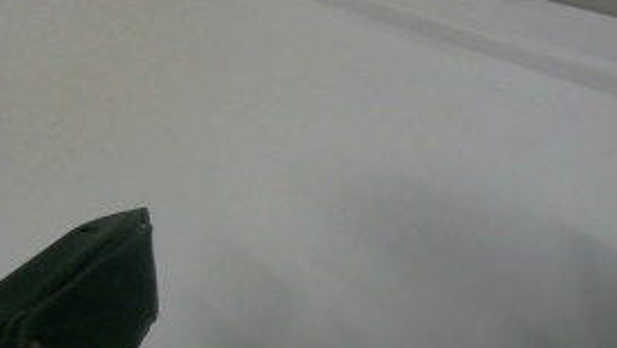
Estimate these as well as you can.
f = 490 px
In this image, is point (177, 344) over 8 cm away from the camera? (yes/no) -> Yes.
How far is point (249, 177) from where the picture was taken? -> Approximately 16.4 cm.
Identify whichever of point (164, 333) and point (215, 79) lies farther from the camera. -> Point (215, 79).
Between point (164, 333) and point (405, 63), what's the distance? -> Approximately 12.5 cm.
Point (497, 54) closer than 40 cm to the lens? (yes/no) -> Yes.
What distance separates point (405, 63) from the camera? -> Approximately 18.3 cm.
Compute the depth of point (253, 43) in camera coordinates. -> Approximately 21.2 cm.
